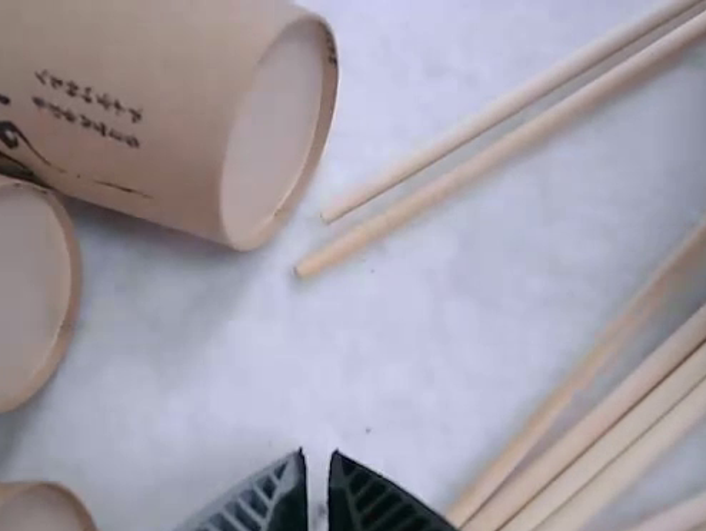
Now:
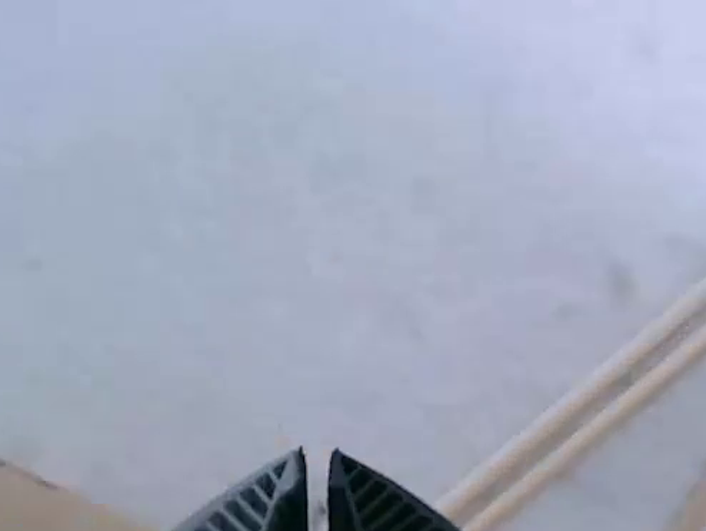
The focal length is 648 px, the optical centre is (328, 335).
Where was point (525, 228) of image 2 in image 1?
out of view
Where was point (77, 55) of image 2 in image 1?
out of view
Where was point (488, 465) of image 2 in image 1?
[626, 59]
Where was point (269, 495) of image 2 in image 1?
on the gripper
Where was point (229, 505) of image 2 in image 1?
on the gripper
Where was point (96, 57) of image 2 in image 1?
out of view
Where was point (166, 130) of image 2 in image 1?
out of view
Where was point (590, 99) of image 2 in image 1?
out of view
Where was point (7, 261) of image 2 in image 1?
out of view
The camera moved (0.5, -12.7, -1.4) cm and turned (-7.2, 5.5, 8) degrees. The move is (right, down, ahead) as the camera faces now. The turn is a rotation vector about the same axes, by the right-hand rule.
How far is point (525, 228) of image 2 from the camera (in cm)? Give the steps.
Match in image 1: out of view, so can't triangulate
Depth: about 17.0 cm
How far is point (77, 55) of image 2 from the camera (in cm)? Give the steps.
Match in image 1: out of view, so can't triangulate
Depth: about 18.4 cm
